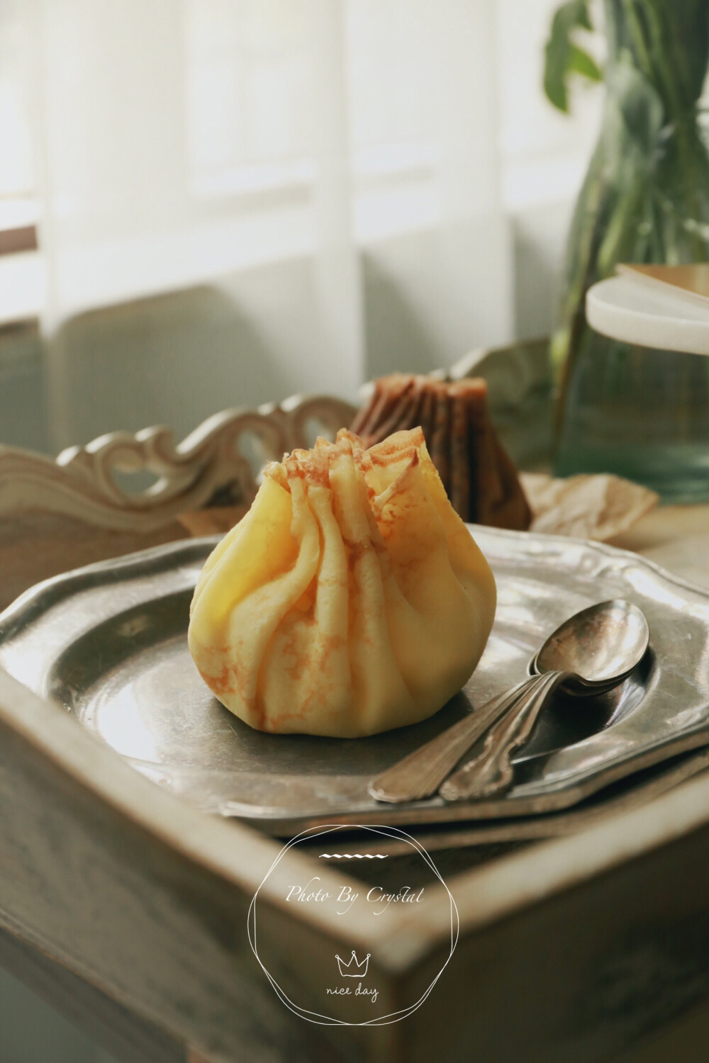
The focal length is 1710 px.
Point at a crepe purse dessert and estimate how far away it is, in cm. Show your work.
Position in the image: (344, 594)
Opposite edges: (244, 720), (437, 473)
Span in pixels = sqrt((437 - 244)^2 + (720 - 473)^2) = 313 px
Physical span ≈ 9.7 cm
Depth = focal length * physical span / span in pixels = 1710 * 9.7 / 313 = 53.0 cm
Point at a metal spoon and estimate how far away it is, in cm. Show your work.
Position in the image: (464, 733)
Opposite edges: (376, 799), (627, 604)
Span in pixels = sqrt((627 - 376)^2 + (799 - 604)^2) = 318 px
Physical span ≈ 8.4 cm
Depth = focal length * physical span / span in pixels = 1710 * 8.4 / 318 = 45.2 cm
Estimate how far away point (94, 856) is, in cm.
41.6
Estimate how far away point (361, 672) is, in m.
0.512
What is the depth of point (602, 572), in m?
0.600
